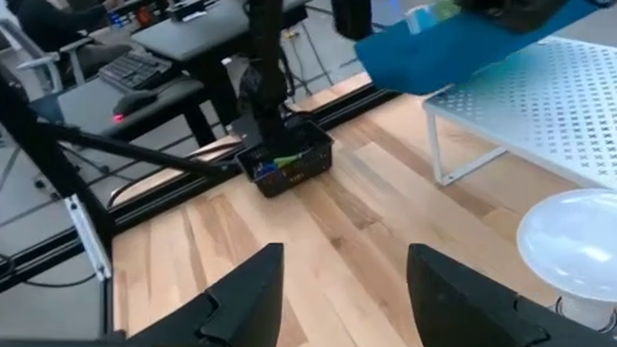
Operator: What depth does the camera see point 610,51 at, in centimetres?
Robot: 49.3
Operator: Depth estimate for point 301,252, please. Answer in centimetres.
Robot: 57.4
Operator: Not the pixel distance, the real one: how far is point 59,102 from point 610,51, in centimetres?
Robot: 151.1
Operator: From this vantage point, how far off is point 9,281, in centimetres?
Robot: 71.4
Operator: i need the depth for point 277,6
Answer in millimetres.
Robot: 578
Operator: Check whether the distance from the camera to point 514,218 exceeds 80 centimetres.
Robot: No.
